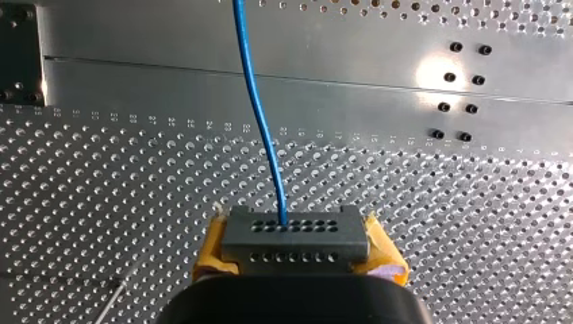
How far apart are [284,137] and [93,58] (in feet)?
0.687

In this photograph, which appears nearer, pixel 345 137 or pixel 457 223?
pixel 345 137

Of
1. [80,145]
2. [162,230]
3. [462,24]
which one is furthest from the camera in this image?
[162,230]

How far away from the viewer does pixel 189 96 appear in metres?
0.427

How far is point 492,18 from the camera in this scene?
0.406 metres

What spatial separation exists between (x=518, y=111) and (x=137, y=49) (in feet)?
1.319

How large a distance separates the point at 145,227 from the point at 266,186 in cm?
15.0

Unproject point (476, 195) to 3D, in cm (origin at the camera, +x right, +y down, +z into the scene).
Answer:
(21.4, 2.5, 46.5)

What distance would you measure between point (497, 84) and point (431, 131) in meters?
0.081

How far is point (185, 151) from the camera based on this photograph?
44.5cm

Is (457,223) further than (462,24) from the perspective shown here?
Yes

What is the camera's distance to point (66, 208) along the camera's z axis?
464mm

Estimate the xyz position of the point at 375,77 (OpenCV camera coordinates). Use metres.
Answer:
(0.090, -0.099, 0.423)

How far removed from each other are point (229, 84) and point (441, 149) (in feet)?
0.787

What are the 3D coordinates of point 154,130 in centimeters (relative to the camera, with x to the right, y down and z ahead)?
(-14.3, -4.6, 43.7)

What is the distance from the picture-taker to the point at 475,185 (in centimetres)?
46.3

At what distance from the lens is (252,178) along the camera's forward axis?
45.6 cm

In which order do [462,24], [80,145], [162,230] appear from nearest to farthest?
[462,24], [80,145], [162,230]

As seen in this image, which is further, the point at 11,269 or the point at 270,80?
the point at 11,269

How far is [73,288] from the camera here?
0.496 meters

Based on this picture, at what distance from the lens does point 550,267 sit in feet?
1.625

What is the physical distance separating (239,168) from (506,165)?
0.970 feet

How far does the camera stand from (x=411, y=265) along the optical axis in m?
0.492
